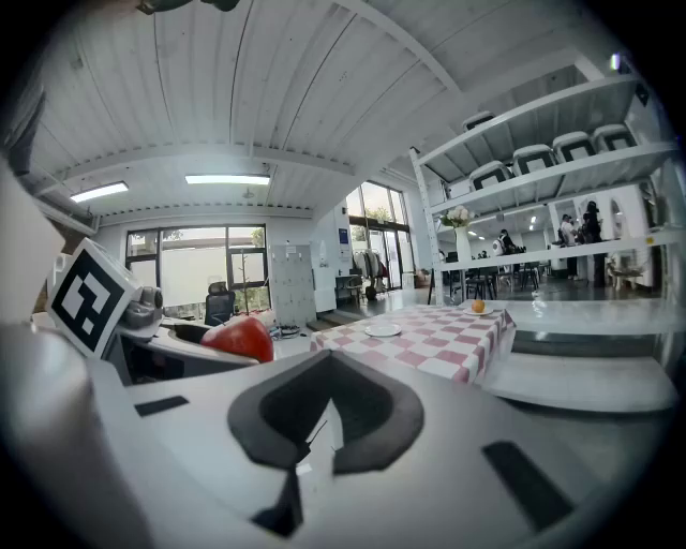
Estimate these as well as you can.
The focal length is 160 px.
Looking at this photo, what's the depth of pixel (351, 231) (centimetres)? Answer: Approx. 495.5 centimetres.
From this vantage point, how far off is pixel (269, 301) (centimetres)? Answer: Approx. 370.4 centimetres.
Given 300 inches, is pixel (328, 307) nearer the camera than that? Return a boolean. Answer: True
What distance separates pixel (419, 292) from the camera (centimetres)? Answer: Approx. 462.5 centimetres.
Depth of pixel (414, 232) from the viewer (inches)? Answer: Approx. 239.9 inches.
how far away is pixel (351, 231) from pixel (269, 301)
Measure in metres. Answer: Approx. 3.133 metres.
